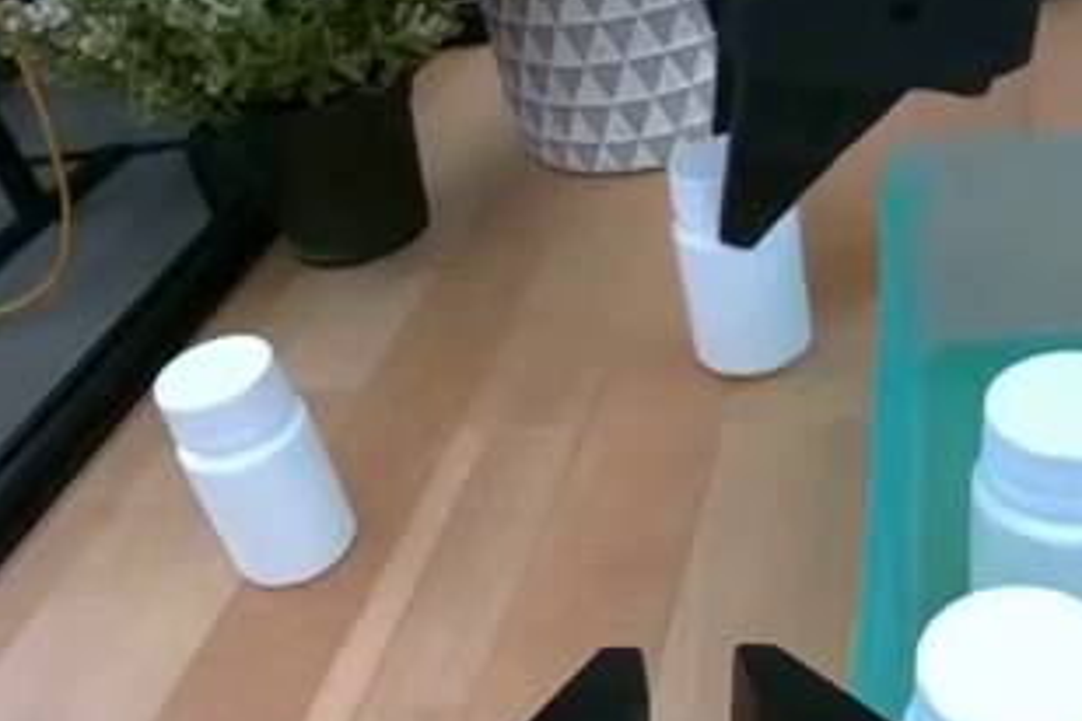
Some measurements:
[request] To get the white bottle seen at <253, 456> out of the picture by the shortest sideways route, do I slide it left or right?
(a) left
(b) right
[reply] a
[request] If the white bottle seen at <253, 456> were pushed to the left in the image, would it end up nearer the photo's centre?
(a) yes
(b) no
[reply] b
